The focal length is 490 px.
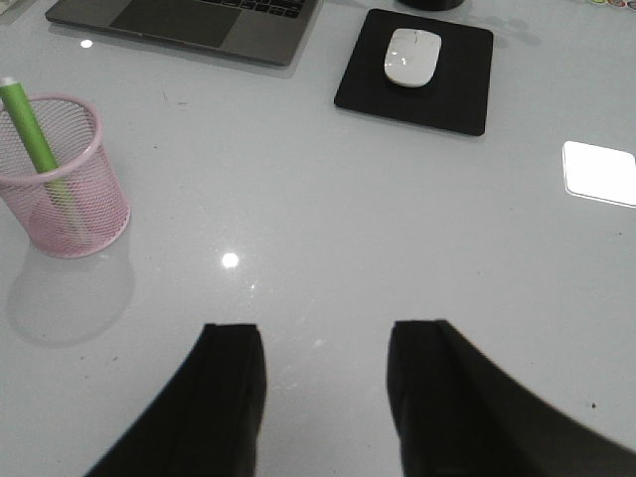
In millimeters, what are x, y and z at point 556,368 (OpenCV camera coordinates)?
(179, 105, 366)

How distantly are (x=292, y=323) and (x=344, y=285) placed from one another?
54 mm

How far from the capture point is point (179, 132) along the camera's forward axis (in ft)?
1.619

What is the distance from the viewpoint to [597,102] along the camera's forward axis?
559 mm

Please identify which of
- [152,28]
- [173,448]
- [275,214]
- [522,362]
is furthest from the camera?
[152,28]

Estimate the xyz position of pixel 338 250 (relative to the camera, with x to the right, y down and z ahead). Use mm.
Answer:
(20, 20, 418)

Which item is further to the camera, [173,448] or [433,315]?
[433,315]

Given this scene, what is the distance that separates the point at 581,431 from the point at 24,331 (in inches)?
15.20

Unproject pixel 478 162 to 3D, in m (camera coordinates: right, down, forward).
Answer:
(0.164, -0.065, 0.491)

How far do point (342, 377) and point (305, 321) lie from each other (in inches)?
1.99

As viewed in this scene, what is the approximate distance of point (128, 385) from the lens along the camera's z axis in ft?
1.123

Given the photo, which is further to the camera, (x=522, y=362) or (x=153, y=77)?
(x=153, y=77)

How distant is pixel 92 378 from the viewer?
1.129 feet

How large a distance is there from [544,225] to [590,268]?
0.174ft

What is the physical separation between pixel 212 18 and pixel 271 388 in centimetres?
45.7

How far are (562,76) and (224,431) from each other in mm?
631

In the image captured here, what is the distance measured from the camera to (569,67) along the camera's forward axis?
59.7 cm

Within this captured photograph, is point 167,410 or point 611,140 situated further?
point 611,140

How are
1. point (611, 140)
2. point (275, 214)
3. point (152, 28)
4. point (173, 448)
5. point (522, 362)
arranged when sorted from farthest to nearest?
point (152, 28) > point (611, 140) > point (275, 214) > point (522, 362) > point (173, 448)

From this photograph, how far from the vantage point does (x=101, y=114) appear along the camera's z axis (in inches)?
19.82

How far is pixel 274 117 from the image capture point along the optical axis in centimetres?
51.5

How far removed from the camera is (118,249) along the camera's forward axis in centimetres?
40.7

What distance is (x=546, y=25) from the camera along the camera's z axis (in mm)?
652
